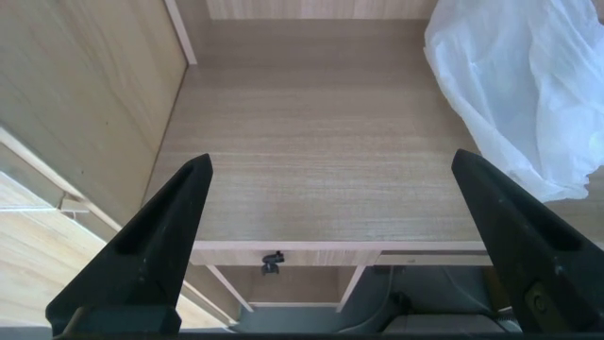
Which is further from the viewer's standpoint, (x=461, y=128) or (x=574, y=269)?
(x=461, y=128)

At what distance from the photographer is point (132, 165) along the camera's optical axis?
1.180 ft

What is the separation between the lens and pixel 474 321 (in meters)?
0.90

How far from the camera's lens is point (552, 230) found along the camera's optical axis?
3.26 inches

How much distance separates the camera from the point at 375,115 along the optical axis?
461 mm

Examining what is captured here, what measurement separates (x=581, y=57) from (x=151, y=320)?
0.42 m

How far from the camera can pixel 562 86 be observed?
0.30 meters

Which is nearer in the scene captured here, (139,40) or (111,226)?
(111,226)

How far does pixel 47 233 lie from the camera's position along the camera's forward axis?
298 millimetres

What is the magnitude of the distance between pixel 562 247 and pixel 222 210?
33.8 centimetres

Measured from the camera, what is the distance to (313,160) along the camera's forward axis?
16.36 inches

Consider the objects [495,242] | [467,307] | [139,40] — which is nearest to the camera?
[495,242]

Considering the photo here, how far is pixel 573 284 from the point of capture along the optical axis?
68 millimetres

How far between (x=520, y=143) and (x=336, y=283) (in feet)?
2.21

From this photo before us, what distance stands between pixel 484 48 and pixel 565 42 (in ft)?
0.26

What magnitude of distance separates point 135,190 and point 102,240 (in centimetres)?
7.1

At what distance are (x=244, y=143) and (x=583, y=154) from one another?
38.2 centimetres

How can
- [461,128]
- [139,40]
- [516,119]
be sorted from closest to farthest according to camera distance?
[516,119] < [139,40] < [461,128]

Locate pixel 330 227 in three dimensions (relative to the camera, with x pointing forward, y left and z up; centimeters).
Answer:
(36.4, -3.9, -6.0)

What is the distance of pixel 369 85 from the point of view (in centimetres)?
49.7

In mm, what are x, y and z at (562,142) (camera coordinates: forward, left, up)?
(297, -263, 35)

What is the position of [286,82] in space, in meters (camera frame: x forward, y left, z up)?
(0.498, 0.019, 0.153)

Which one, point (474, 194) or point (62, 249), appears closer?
point (474, 194)
